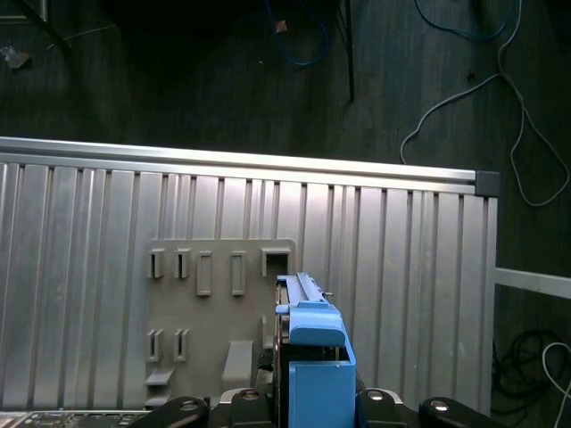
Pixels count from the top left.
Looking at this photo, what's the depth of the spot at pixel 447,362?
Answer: 0.517 meters
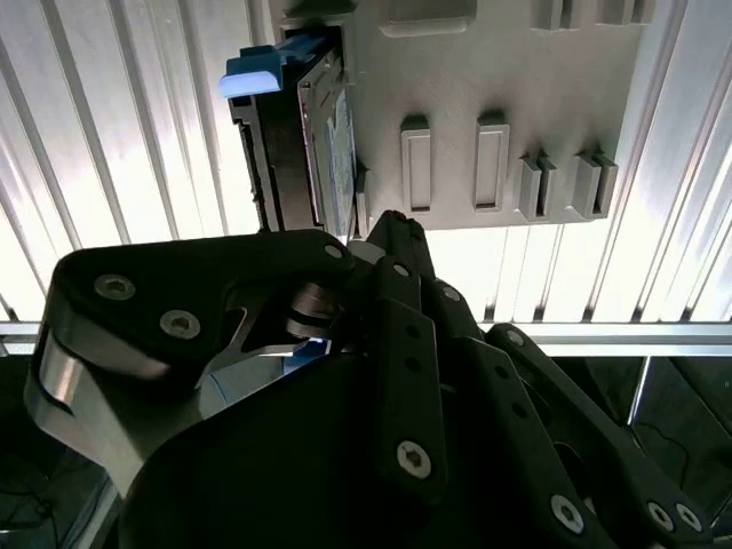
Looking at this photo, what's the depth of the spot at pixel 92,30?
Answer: 0.264 meters
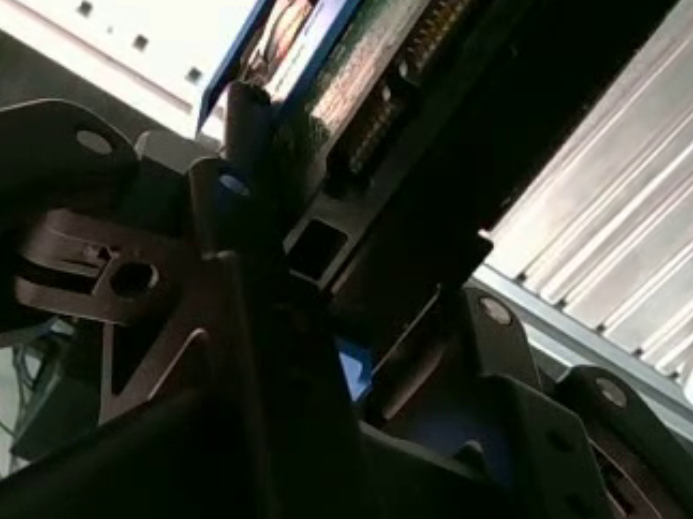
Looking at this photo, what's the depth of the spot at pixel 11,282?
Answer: 0.104 meters
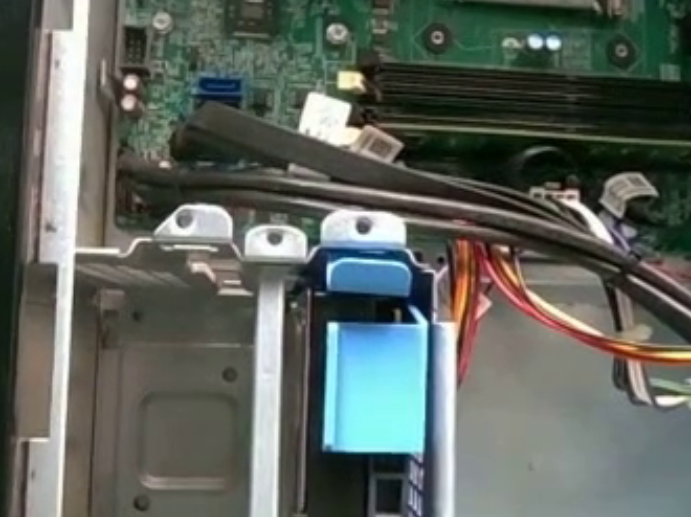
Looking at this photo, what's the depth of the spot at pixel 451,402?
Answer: 0.176 meters
